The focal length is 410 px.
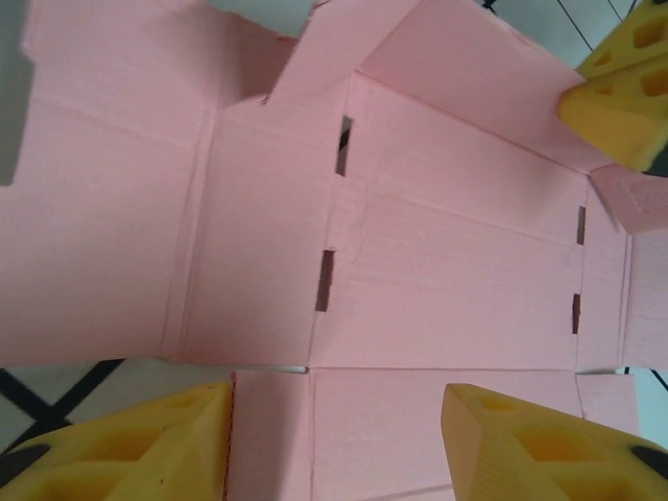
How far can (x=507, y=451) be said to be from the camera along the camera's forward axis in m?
0.063

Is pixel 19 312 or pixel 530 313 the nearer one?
pixel 19 312

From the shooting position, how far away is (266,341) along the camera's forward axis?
123 millimetres

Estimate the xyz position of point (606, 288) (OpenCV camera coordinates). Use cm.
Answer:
(14.7, 1.9, 21.9)

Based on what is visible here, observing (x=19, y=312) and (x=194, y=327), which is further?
(x=194, y=327)

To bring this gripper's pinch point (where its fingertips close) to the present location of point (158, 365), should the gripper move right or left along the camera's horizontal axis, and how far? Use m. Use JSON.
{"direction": "left", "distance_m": 0.048}

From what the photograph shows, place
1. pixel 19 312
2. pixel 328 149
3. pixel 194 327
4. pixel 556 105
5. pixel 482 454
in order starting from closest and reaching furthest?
pixel 482 454 → pixel 19 312 → pixel 194 327 → pixel 328 149 → pixel 556 105

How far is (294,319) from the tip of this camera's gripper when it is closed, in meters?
0.039

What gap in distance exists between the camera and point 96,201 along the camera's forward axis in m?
0.100

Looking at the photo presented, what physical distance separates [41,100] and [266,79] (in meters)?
0.058

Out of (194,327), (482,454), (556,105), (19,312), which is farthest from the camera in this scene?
(556,105)

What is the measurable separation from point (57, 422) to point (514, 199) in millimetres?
183

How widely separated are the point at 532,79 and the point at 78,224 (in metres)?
0.149

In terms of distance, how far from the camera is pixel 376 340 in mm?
144

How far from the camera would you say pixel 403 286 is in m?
0.152

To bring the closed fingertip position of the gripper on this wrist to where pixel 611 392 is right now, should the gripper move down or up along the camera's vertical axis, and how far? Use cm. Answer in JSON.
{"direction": "down", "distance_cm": 3.8}

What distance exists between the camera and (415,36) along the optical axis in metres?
0.125

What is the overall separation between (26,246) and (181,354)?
0.145ft

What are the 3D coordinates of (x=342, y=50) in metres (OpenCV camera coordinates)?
(0.003, -0.059, 0.120)

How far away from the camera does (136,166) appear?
0.346 feet

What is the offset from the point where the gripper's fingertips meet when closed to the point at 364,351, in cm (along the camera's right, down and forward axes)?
(1.0, -0.1, 4.7)

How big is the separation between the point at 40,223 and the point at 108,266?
0.017m

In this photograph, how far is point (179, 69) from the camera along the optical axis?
0.109 metres

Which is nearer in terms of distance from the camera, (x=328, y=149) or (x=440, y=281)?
(x=328, y=149)

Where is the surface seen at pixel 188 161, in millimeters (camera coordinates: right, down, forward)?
(-39, -25, 113)

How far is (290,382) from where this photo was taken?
124mm

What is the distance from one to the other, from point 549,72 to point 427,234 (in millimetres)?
69
